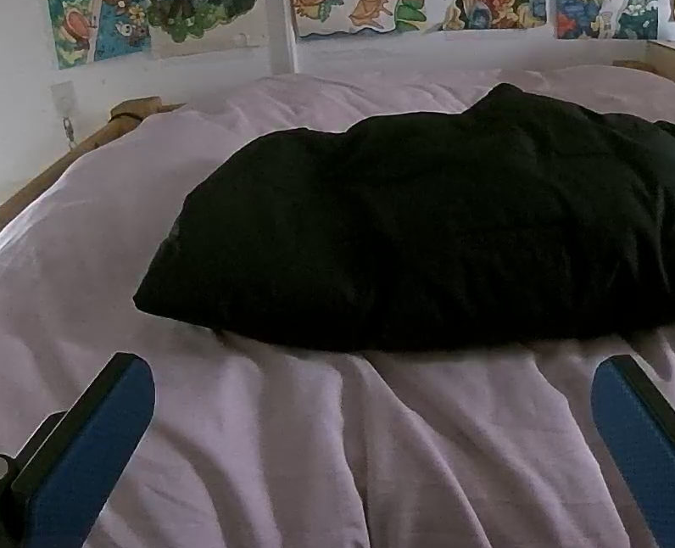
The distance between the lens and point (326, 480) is 25.7 centimetres.
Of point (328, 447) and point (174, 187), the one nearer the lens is point (328, 447).
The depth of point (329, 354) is 30.4 centimetres.
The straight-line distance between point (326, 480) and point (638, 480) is 19.9 centimetres.
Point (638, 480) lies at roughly 8.1 centimetres from the camera.
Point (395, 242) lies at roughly 28.6 centimetres from the camera.
